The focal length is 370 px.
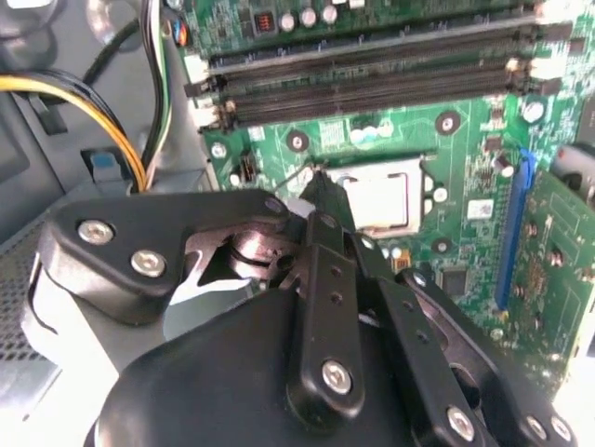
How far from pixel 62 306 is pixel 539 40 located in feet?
0.596

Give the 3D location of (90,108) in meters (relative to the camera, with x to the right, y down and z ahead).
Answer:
(-0.086, -0.047, 0.153)

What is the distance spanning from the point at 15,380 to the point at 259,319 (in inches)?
3.22

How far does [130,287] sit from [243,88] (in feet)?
0.436

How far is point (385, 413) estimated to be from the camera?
0.231 feet

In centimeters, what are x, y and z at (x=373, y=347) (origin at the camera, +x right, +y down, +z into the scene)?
(1.8, 3.0, 8.5)

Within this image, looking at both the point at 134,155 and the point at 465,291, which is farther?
the point at 465,291

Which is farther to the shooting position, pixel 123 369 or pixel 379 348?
pixel 379 348

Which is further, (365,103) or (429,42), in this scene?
(365,103)

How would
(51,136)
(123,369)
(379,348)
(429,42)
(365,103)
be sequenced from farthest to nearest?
1. (51,136)
2. (365,103)
3. (429,42)
4. (379,348)
5. (123,369)

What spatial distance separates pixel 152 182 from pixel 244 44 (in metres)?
0.094

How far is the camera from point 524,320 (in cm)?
19.8

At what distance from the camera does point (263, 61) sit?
0.148m

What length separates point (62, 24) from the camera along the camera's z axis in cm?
18.4

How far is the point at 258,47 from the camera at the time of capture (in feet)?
0.558

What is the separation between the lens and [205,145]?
210 mm

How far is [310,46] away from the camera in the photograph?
150mm

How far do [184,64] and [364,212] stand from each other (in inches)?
4.75

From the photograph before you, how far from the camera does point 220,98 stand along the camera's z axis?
17.7 centimetres

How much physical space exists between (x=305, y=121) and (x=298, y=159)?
0.85 inches

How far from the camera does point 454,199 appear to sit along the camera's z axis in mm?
203

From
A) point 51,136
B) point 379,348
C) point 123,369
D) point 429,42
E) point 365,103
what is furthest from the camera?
point 51,136

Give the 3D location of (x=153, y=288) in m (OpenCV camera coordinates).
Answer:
(-0.027, 0.013, 0.070)
